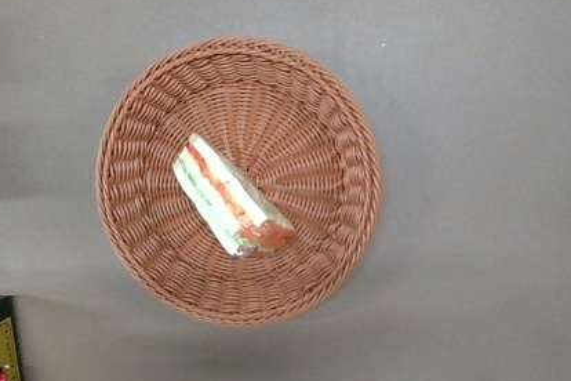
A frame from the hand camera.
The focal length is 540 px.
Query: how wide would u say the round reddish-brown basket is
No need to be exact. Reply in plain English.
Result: That'd be about 29cm.
